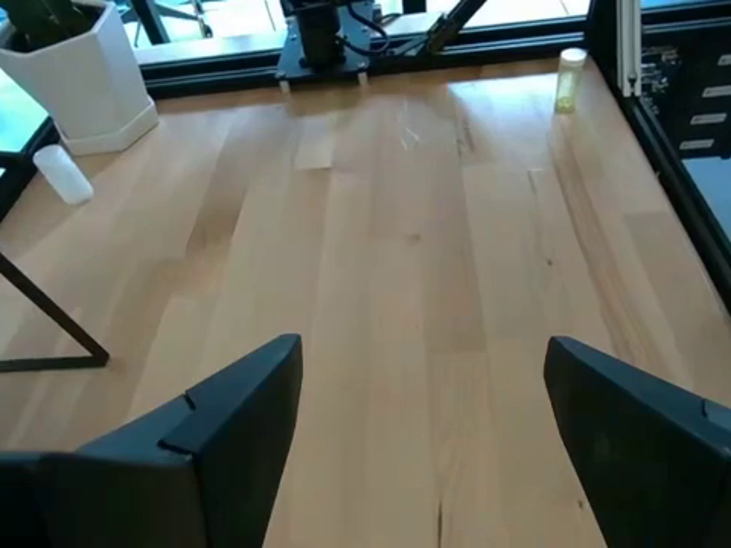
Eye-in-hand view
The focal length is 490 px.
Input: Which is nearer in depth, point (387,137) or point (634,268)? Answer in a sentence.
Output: Out of point (387,137) and point (634,268), closest to the camera is point (634,268).
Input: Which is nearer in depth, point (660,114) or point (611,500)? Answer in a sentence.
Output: Out of point (660,114) and point (611,500), closest to the camera is point (611,500).
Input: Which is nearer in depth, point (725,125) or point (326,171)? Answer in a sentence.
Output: Out of point (725,125) and point (326,171), closest to the camera is point (326,171).
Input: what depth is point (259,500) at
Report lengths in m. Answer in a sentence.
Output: In this image, the depth of point (259,500) is roughly 0.084 m.
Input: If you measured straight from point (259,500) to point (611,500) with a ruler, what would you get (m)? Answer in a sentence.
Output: The real-world distance between point (259,500) and point (611,500) is approximately 0.059 m.
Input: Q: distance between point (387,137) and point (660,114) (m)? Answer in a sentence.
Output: Point (387,137) and point (660,114) are 0.410 m apart.
